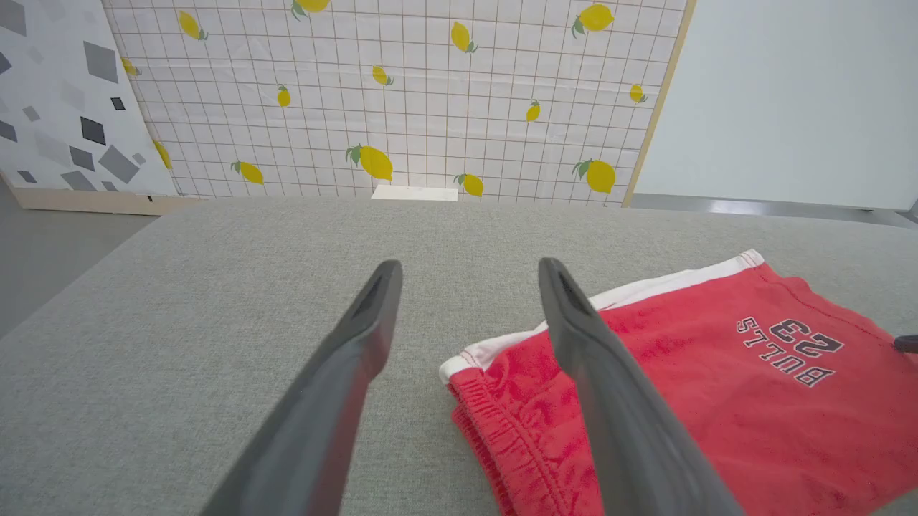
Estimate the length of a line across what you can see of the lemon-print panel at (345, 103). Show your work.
Actual size ≈ 125.0 cm
Endpoints: (139, 103), (661, 103)
Size in the image = 661 - 139 = 522 px
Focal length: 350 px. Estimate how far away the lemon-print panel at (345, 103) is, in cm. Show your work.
Distance = focal length × actual size / size in the image = 350 × 125.0 / 522 = 83.8 cm
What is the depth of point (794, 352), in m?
0.23
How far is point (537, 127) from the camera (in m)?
0.85
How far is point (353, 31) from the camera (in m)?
0.74
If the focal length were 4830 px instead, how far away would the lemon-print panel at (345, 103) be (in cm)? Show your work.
Distance = focal length × actual size / size in the image = 4830 × 125.0 / 522 = 1156.6 cm
